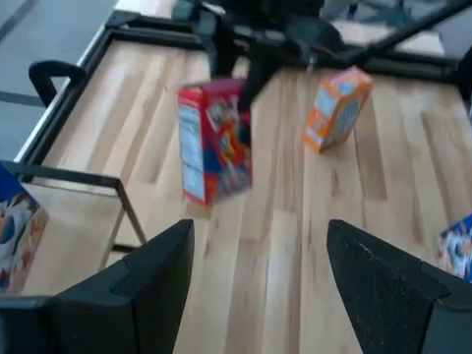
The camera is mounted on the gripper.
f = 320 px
Q: Which half of the photo would you search to find the orange box at (344, 91), right or left?
A: right
Q: With col = int(2 * x / width), which index would the orange box at (344, 91) get, column 0 or column 1?
A: column 1
